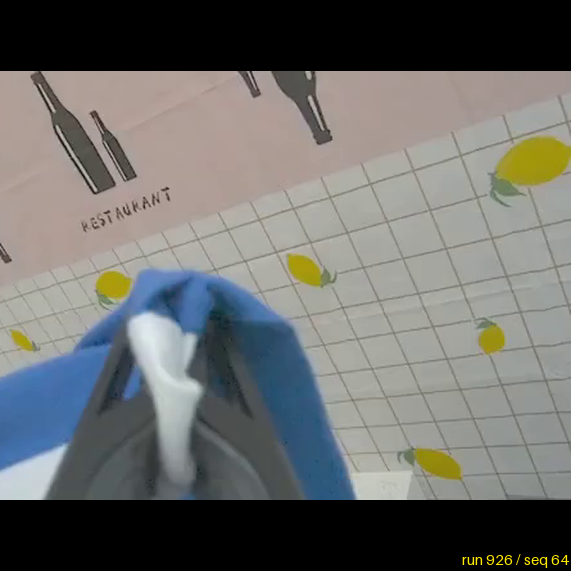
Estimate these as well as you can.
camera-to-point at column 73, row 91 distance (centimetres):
79
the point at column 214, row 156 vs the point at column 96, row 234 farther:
point at column 96, row 234
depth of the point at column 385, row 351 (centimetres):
87
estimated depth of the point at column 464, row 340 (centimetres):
82
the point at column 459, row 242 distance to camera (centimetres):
75
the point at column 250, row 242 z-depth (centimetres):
84
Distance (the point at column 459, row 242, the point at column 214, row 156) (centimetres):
30
